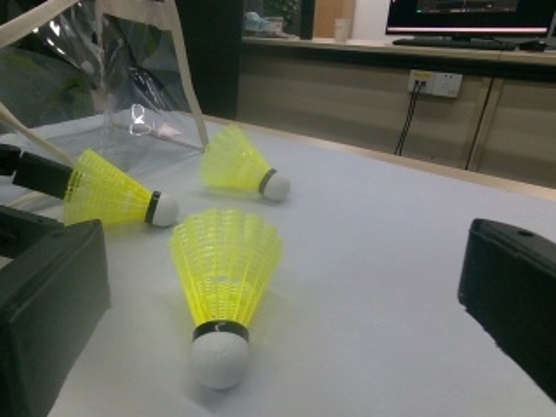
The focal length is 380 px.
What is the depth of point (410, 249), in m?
0.283
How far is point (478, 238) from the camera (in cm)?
8.6
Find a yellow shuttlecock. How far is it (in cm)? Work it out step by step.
Position in the image: (235, 169)
Endpoints: (226, 188), (262, 155)
Apparent size = √((262 - 226)² + (188 - 155)²) = 49 px
Real size ≈ 4.6 cm
Depth = focal length · real size / apparent size = 380 · 4.6 / 49 = 35.7 cm
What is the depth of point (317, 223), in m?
0.317
